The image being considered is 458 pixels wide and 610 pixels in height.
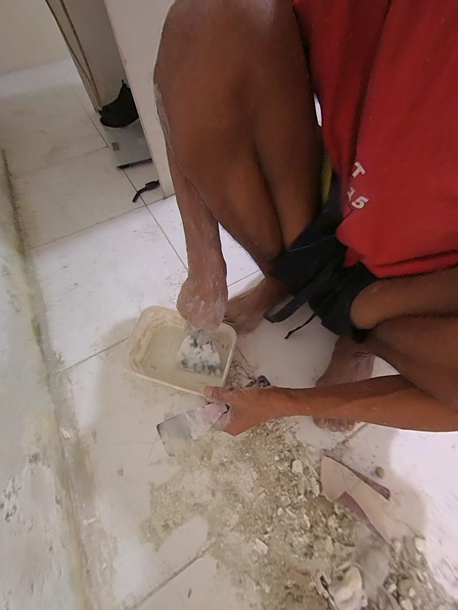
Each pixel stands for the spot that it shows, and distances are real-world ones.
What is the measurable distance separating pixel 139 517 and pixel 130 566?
5.7cm

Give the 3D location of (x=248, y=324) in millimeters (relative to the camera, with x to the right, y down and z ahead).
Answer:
(44, 43, 508)

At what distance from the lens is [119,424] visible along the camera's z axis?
44.5cm

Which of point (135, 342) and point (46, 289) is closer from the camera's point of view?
point (135, 342)

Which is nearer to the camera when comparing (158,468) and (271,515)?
(271,515)

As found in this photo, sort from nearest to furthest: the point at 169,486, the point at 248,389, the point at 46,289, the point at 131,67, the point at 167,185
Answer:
the point at 248,389
the point at 169,486
the point at 131,67
the point at 46,289
the point at 167,185

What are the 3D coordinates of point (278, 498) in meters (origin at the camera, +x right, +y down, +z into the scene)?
(0.081, 0.321, 0.382)

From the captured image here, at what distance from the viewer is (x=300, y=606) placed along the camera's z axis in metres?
0.318

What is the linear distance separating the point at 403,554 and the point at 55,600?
19.22 inches

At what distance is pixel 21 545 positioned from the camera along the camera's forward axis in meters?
0.286

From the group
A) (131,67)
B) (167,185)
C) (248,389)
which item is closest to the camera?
(248,389)

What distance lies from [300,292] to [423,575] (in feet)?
1.511

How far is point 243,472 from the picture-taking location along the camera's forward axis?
0.404m

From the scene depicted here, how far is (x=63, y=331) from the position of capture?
543 mm

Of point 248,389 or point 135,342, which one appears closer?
point 248,389

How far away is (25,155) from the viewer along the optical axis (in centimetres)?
100.6

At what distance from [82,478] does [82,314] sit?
34.1 cm

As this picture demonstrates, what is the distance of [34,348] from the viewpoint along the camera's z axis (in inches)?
19.65

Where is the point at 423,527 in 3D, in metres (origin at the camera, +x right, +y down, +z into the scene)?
(0.313, 0.358, 0.370)

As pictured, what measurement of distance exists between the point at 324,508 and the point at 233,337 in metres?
0.311

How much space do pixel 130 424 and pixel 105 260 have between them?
44.2 cm

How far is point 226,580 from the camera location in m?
0.342

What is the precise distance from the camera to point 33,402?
417 mm
